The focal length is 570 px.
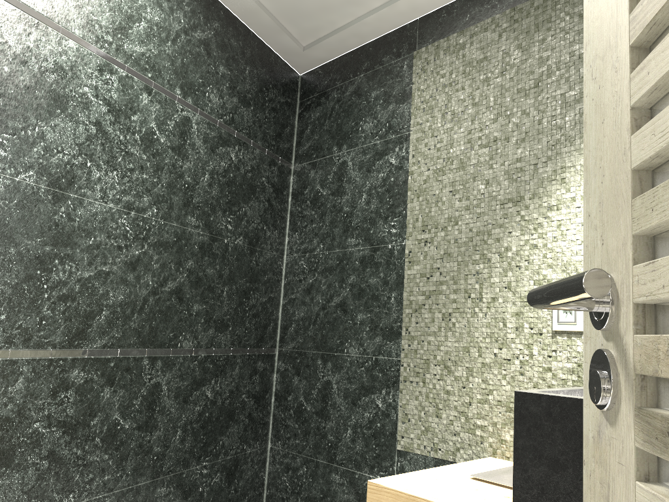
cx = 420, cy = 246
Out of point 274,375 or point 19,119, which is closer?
point 19,119

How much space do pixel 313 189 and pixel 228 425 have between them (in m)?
1.38

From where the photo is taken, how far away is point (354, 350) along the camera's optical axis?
2.90 m

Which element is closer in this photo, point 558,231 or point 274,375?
point 558,231

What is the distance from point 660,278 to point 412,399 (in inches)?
86.4

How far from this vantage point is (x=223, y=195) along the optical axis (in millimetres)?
2893

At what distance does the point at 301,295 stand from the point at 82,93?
1.56 metres

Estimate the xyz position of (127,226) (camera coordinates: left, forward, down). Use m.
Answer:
(1.18, 2.29, -0.08)

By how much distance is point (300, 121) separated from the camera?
3569 millimetres

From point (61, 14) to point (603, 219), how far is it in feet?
7.10

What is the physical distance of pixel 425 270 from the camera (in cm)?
263

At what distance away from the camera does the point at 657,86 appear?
0.53 m

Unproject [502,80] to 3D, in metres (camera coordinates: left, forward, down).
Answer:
(-0.36, 2.48, -0.72)

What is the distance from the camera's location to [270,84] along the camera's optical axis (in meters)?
3.31

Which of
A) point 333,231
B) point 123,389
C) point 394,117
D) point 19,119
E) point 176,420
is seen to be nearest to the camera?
point 19,119

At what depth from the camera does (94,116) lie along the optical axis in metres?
2.15

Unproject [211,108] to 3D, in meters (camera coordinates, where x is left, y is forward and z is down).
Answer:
(1.02, 2.80, -0.68)

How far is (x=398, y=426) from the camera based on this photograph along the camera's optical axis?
261cm

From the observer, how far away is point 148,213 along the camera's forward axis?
241cm

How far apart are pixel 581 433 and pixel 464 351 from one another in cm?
107

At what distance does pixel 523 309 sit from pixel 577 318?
241 mm

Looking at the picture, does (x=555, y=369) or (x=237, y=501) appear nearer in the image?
(x=555, y=369)

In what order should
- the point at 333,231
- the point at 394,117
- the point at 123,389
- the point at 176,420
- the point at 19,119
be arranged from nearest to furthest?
the point at 19,119
the point at 123,389
the point at 176,420
the point at 394,117
the point at 333,231
